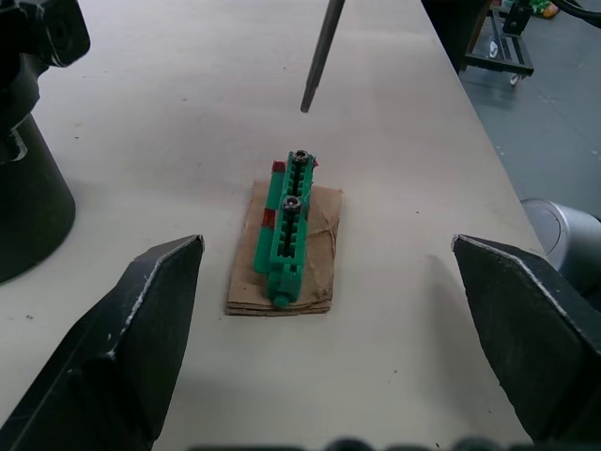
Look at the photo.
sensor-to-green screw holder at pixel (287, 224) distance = 102 millimeters.
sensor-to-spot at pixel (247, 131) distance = 160 millimeters.
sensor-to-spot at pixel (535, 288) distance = 68 millimeters.
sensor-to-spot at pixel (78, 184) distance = 130 millimeters.
